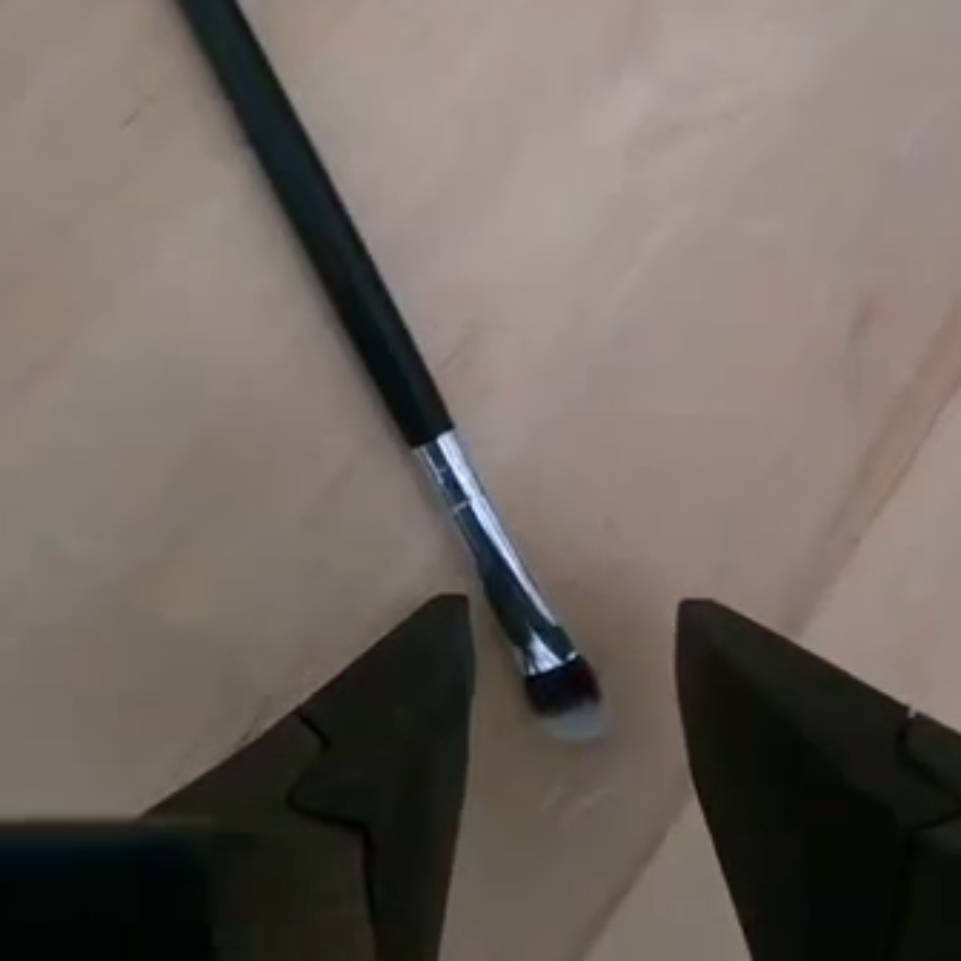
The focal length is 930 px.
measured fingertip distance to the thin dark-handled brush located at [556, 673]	4 millimeters
